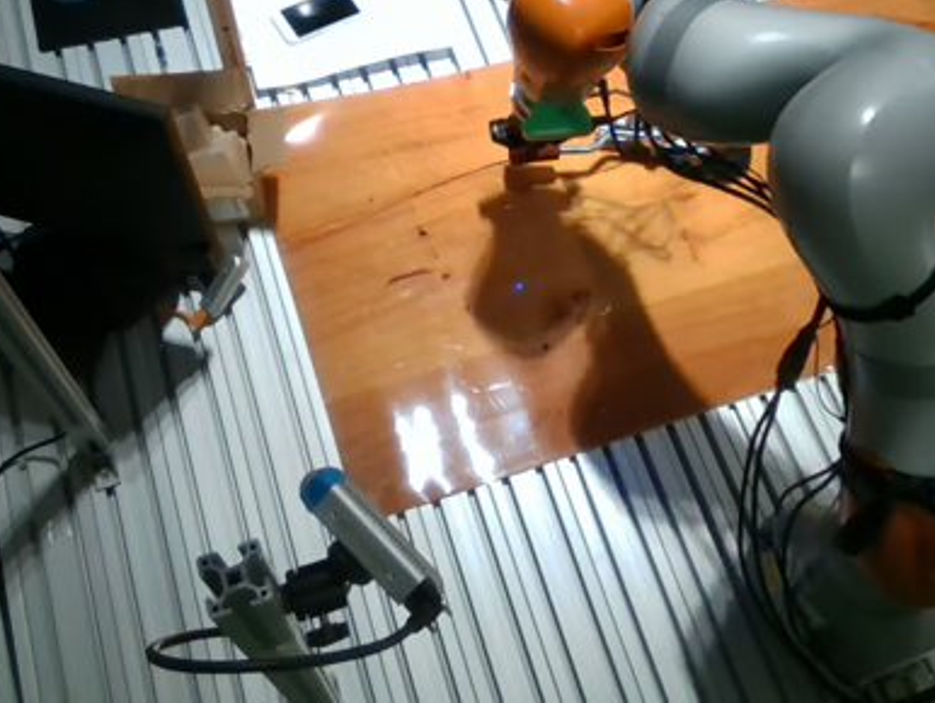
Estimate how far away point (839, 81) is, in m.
0.83
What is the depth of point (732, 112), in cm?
94.1
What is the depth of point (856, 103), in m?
0.80
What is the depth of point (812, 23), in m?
0.92
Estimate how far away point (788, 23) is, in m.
0.93
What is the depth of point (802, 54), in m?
0.91
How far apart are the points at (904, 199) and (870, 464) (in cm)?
26.5
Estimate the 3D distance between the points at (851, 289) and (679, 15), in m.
0.29
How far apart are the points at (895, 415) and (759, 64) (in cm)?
31.6
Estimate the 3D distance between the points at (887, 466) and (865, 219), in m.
0.25
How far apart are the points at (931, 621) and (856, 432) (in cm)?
18.3
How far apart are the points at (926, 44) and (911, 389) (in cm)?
27.8
